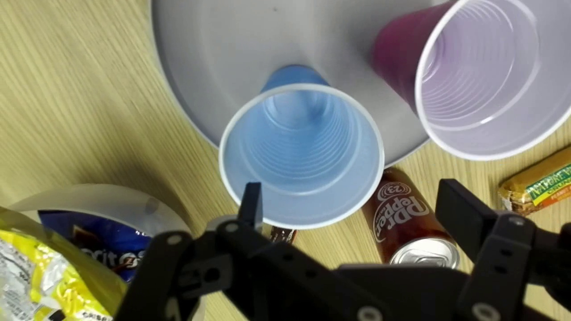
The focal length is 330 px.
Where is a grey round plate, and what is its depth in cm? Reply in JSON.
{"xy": [204, 58], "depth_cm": 26.8}
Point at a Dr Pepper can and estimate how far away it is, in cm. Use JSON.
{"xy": [401, 213], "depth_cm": 26.3}
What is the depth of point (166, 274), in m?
0.089
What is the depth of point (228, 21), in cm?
25.6
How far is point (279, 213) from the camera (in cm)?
20.8
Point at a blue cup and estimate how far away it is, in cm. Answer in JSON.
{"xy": [303, 152], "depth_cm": 26.1}
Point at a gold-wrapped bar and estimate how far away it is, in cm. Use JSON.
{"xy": [541, 185], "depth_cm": 31.9}
